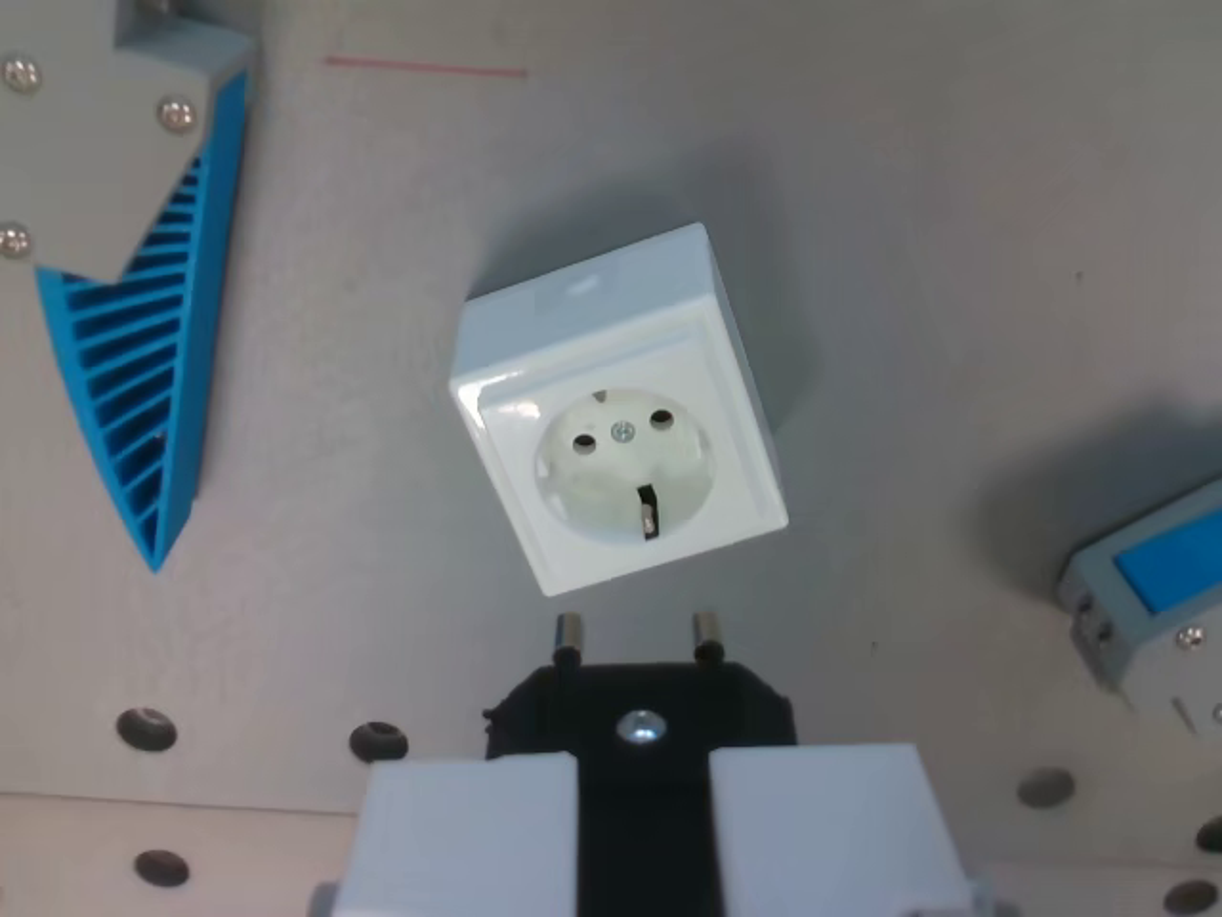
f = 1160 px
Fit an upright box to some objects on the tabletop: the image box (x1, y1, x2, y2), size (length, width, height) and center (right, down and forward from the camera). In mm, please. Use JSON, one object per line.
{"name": "white power socket", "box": [451, 224, 789, 596], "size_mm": [61, 60, 50], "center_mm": [3, -13, 274]}

